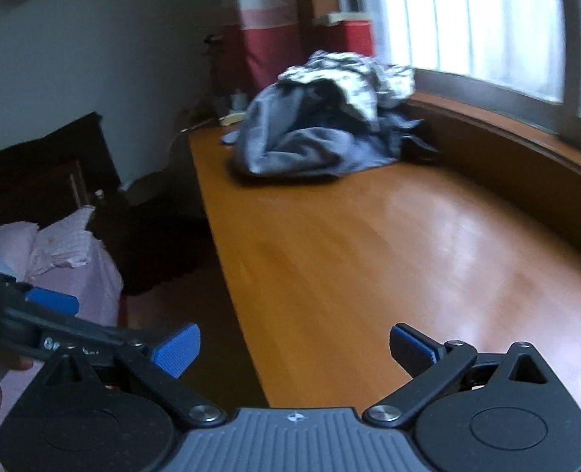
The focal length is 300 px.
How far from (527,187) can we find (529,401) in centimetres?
40.3

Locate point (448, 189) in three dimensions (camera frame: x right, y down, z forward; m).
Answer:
(0.217, -0.067, 0.376)

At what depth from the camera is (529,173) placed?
314mm

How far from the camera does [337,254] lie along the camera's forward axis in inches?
12.03

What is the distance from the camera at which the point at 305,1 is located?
2.272 ft

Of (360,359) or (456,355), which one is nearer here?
(456,355)

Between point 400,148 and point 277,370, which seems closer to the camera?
point 277,370

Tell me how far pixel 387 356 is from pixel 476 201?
0.261 m

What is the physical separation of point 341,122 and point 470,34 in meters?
0.393

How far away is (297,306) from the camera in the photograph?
0.257m

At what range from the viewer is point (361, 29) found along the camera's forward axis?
631 mm

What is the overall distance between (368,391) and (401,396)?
0.140 m

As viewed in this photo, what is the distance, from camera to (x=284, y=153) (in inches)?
17.88

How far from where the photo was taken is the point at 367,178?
1.422 ft

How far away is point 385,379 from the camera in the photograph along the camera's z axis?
7.30 inches

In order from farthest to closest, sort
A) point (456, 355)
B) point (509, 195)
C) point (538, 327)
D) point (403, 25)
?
point (403, 25), point (509, 195), point (538, 327), point (456, 355)

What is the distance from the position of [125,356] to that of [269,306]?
0.633 feet

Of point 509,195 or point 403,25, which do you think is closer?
point 509,195

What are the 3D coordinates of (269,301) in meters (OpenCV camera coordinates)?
(-0.019, 0.058, 0.268)

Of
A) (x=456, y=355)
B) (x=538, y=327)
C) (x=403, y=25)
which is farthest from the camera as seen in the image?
(x=403, y=25)

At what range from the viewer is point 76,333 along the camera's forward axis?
10.7 centimetres

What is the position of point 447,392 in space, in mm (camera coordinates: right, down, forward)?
(41, 40, 64)

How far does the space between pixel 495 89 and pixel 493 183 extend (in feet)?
0.684
